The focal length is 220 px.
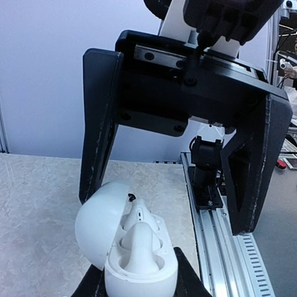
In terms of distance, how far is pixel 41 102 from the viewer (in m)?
0.727

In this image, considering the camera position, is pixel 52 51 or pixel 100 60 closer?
pixel 100 60

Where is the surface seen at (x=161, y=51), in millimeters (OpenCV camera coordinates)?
(8, -58, 122)

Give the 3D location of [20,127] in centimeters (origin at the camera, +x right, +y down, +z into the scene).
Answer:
(-51.3, -8.6, 77.0)

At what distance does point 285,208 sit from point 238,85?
52.7 centimetres

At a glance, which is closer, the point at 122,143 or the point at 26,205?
the point at 26,205

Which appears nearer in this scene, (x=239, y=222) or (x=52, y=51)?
(x=239, y=222)

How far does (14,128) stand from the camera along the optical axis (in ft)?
2.535

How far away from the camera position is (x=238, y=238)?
1.348 ft

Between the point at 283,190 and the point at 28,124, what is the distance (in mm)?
923

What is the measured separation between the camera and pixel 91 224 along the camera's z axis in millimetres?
71

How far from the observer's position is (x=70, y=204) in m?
0.502

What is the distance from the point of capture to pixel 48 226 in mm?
425

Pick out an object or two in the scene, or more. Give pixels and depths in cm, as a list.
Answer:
- case [144, 272]: 5.5 cm

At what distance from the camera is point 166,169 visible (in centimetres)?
68.4

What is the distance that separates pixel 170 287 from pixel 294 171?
2.613 feet

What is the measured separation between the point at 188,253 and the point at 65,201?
1.043 feet

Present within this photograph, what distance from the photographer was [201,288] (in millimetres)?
61
